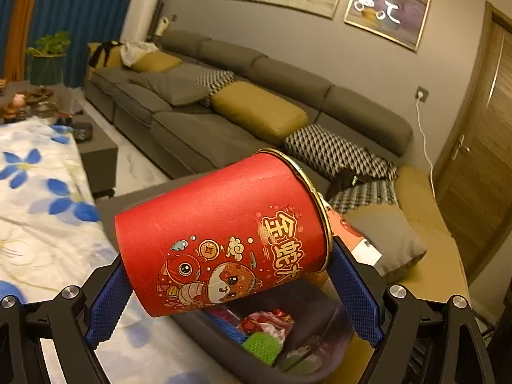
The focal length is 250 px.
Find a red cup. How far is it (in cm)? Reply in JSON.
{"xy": [225, 230], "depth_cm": 9.4}
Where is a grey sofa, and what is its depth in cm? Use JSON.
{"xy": [196, 135], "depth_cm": 125.4}
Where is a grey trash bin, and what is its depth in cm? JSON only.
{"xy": [294, 377], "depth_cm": 11.0}
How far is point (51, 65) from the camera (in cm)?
81.0
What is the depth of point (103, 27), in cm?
231.4
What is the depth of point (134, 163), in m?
1.49
